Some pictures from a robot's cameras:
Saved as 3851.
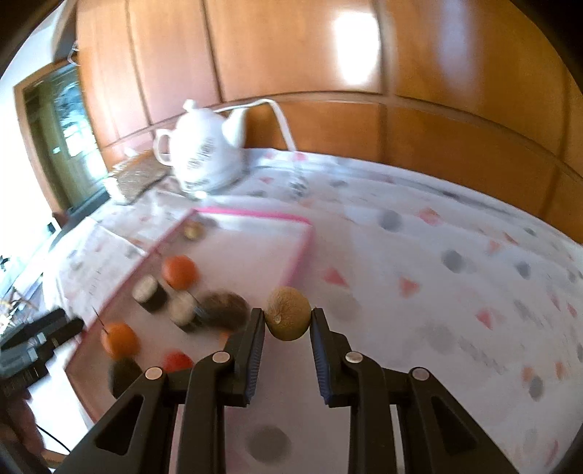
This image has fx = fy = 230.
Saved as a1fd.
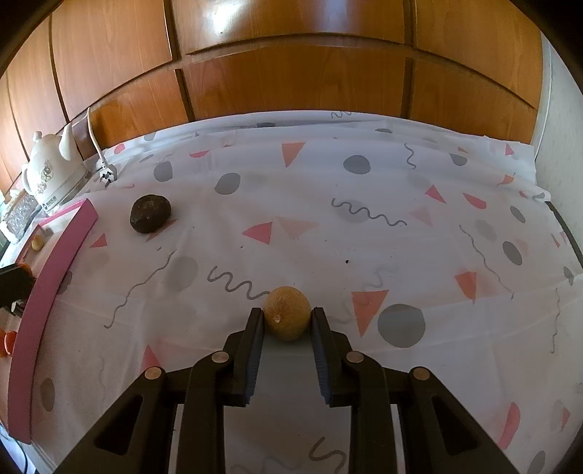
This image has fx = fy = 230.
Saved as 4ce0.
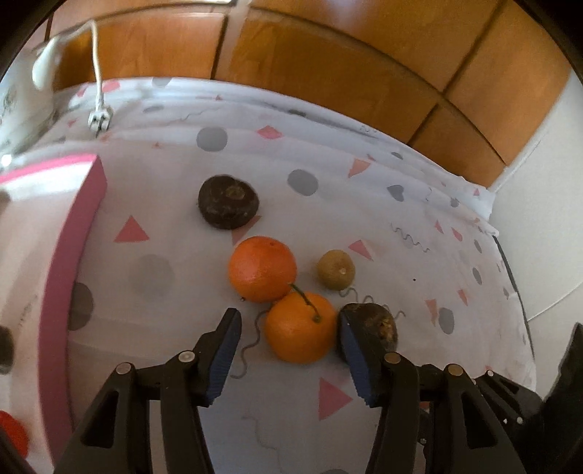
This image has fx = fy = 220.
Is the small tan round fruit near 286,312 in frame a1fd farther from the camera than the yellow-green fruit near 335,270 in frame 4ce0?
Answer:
no
